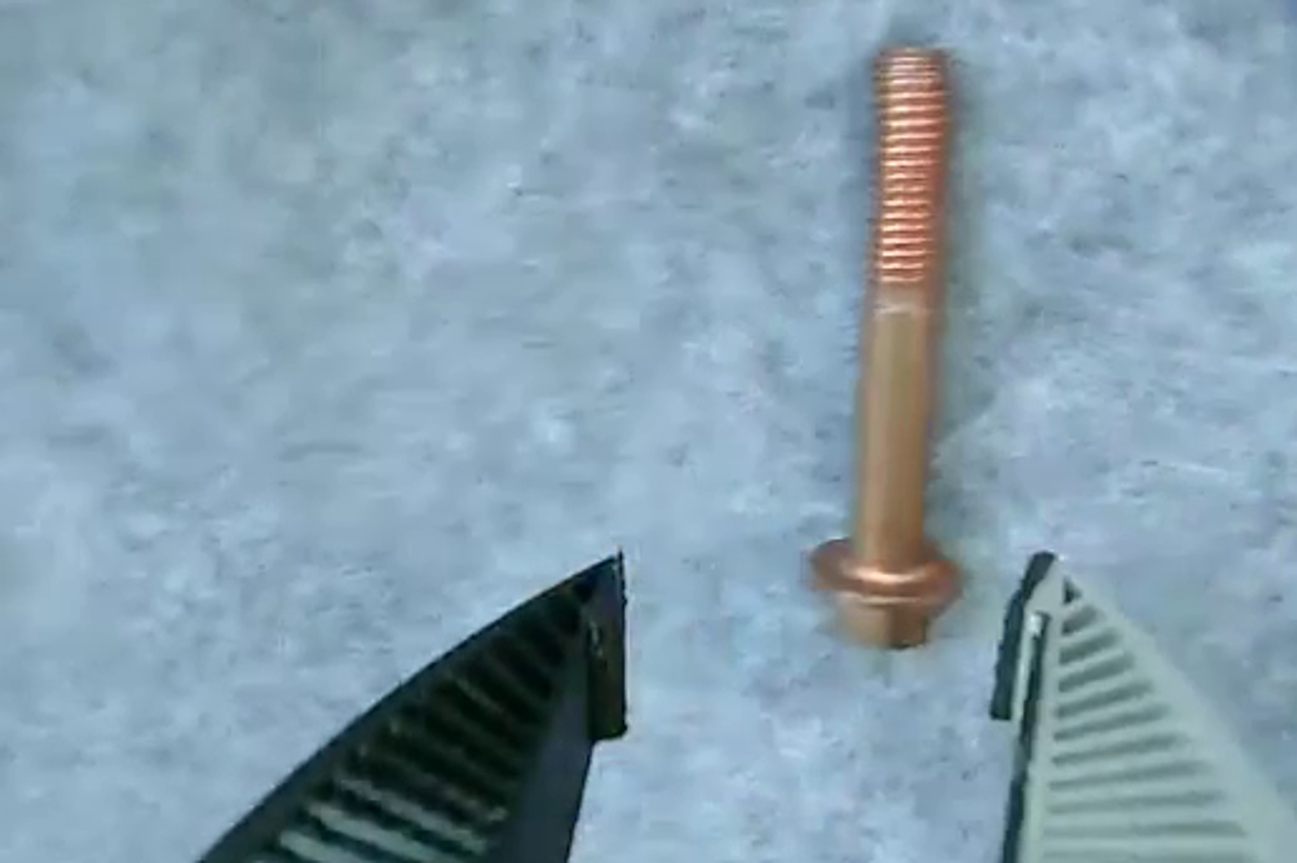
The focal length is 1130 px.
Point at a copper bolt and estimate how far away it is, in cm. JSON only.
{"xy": [894, 317], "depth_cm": 13.5}
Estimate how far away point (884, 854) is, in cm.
17.2
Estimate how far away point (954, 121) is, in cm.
13.0
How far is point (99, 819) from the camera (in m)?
0.20
